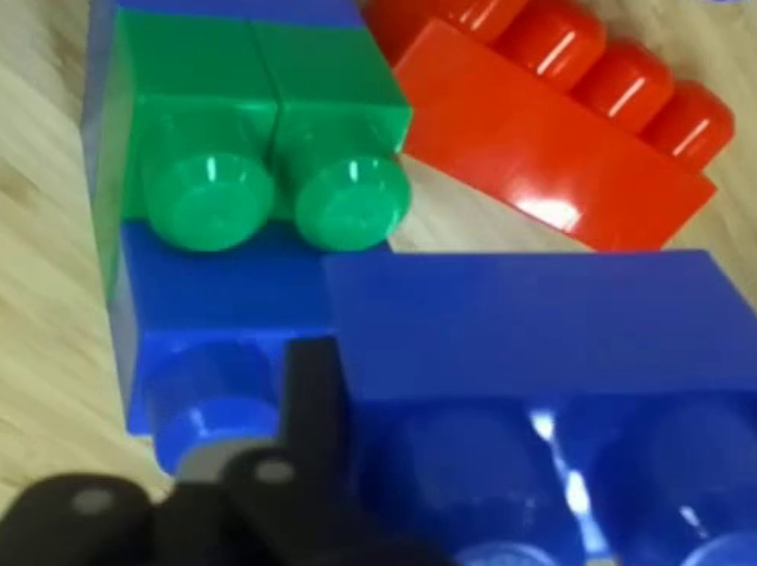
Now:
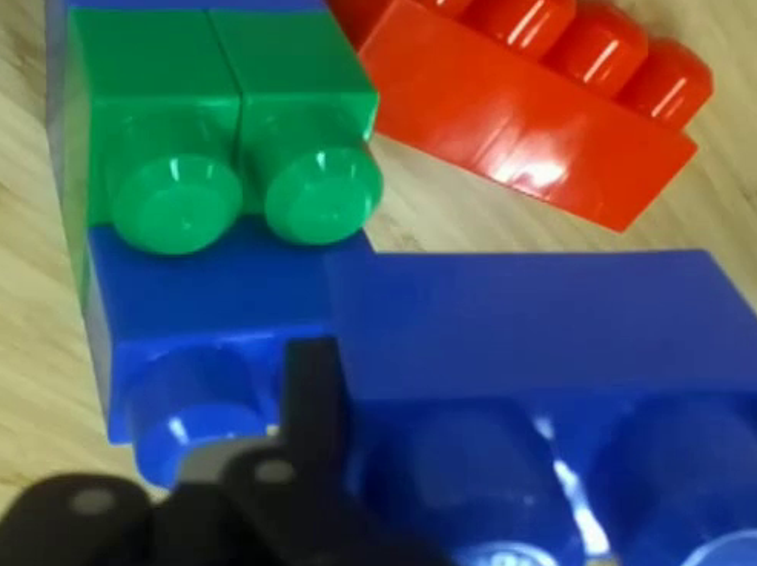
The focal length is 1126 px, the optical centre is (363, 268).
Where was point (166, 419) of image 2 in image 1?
[187, 410]
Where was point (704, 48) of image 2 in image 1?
[727, 92]
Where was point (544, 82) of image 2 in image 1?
[570, 113]
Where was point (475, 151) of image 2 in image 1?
[499, 177]
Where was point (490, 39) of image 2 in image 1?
[520, 67]
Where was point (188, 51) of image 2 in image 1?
[229, 56]
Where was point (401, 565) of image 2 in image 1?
on the gripper
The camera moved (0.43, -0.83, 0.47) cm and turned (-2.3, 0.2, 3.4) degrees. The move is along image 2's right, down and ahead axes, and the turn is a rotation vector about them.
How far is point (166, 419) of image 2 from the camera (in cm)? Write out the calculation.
In image 1: (187, 410)
Lens distortion: small
With the camera's turn undone = (187, 410) rotated by (2.3, -0.2, -3.4) degrees = (191, 375)
Disparity in y = 375 - 419 = -44 px
Pixels from centre = 375 - 268 = 107 px
Depth = (focal length × move down - pixels from centre × move ahead) / disparity = (1126 × (-0.83) - 107 × 0.47) / (-44) = (-934.58 - 50.29) / (-44) = -984.87 / (-44) = 22.4 cm
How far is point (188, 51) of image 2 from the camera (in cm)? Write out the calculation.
In image 1: (229, 56)
Lens distortion: small
With the camera's turn undone = (229, 56) rotated by (2.3, -0.2, -3.4) degrees = (210, 17)
Disparity in y = 17 - 51 = -34 px
Pixels from centre = 17 - 268 = -251 px
Depth = (focal length × move down - pixels from centre × move ahead) / disparity = (1126 × (-0.83) - (-251) × 0.47) / (-34) = (-934.58 - (-117.97)) / (-34) = -816.61 / (-34) = 24.0 cm
